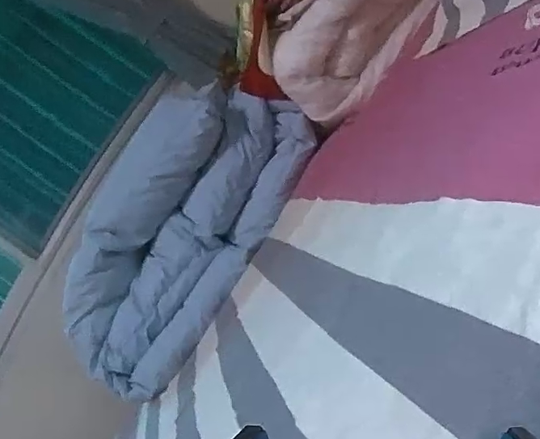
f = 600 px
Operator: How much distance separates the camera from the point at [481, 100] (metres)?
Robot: Approximately 0.474 metres.
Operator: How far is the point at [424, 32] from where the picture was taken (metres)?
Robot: Approximately 0.782 metres.
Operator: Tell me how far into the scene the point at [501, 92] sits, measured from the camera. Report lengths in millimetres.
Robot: Approximately 443 millimetres.
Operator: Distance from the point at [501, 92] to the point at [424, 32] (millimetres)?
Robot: Approximately 374 millimetres.
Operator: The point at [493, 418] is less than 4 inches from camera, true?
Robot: No.
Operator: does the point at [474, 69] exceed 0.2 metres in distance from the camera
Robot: Yes.
